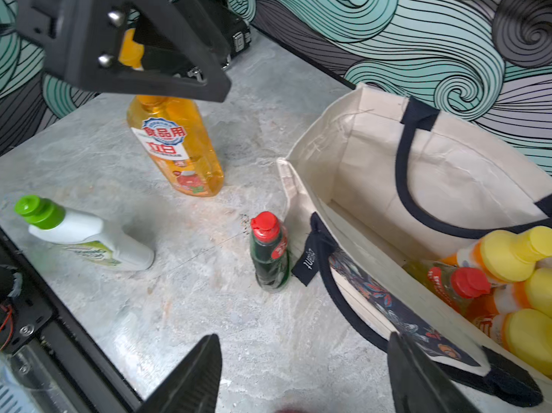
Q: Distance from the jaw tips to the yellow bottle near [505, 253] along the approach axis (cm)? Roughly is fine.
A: Something like 15 centimeters.
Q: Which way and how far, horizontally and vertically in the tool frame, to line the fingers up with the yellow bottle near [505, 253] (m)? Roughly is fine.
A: The gripper should go 0.21 meters to the right and 0.07 meters down.
